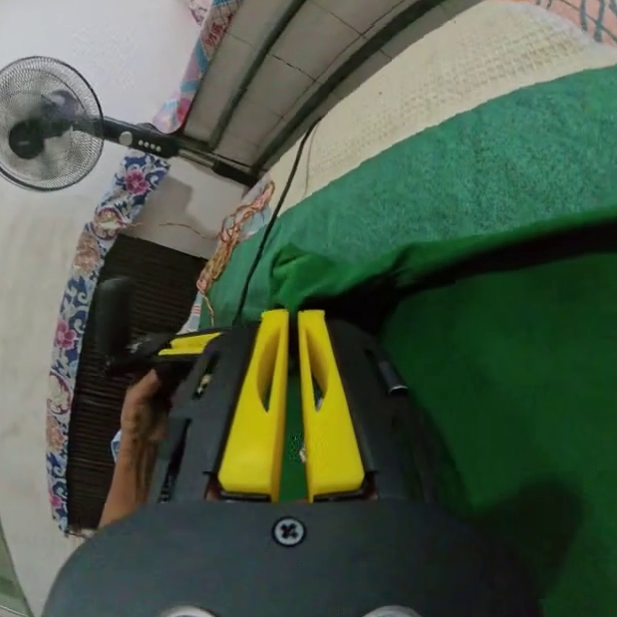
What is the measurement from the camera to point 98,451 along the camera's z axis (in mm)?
1099

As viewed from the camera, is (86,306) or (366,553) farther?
(86,306)

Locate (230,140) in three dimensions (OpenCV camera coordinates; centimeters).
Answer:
(-39.0, -86.2, 126.3)

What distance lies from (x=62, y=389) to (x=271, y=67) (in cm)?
169.1

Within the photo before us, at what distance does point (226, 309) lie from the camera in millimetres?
718

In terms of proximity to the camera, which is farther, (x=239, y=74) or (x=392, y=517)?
(x=239, y=74)

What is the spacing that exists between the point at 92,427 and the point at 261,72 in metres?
1.79

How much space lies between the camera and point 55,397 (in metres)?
0.99

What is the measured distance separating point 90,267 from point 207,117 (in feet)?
2.99

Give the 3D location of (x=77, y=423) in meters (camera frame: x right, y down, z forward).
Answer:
(-1.163, 0.566, 1.051)

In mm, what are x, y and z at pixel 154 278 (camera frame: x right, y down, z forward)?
(-751, -151, 1256)

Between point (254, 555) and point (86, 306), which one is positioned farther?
point (86, 306)

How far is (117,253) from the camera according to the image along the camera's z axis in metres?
1.16

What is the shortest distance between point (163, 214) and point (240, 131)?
58.6 cm

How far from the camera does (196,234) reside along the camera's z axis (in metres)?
1.41

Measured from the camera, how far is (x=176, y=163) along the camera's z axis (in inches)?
54.41

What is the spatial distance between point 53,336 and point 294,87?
1623mm

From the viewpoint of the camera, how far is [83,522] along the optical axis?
0.98 m

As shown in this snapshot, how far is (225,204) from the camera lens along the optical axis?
153.3cm

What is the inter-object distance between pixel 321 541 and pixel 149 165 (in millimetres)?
1682

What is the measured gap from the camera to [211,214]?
1.49 m
